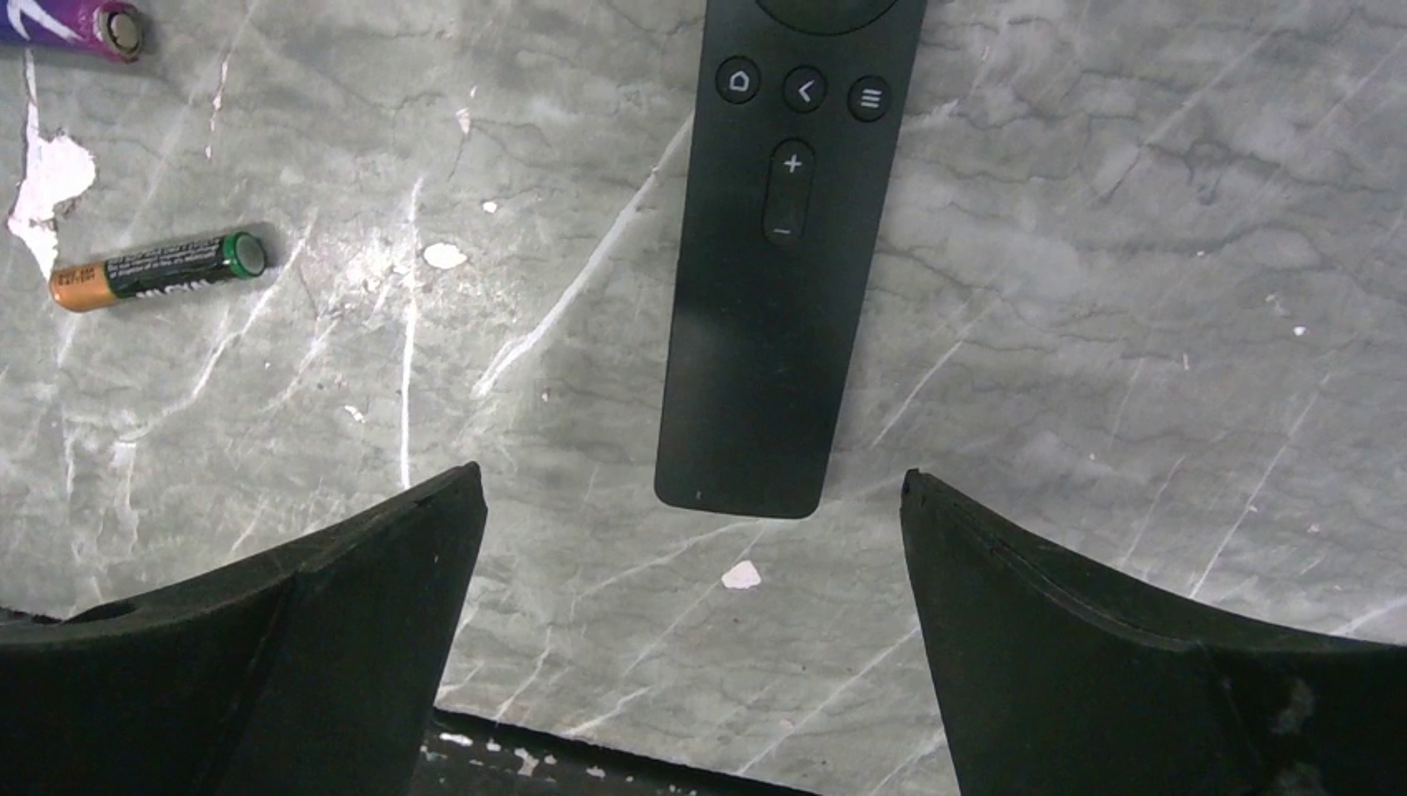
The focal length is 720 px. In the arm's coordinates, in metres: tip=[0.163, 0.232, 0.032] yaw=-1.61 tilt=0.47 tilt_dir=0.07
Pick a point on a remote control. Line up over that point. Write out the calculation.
Remote control: at (808, 58)
Spot straight below the gripper: (693, 459)
Offset right in the image ~ 0.022 m
Offset up in the image ~ 0.081 m
Image right, in the arm's axes = (cos(yaw), sin(yaw)) = (cos(-1.61), sin(-1.61)) = (-0.039, -0.999)
Image up, in the arm's axes = (-sin(yaw), cos(yaw)) = (0.999, -0.039)
Move = offset right * image right + offset up * image up = 0.022 * (-0.039, -0.999) + 0.081 * (0.999, -0.039) = (0.080, -0.025) m
Goal = tip + move = (0.163, 0.232) + (0.080, -0.025) = (0.243, 0.207) m
Length of the move = sqrt(0.080**2 + (-0.025)**2) = 0.084 m
Lined up before moving (within 0.02 m)? 0.084 >= 0.02, so no
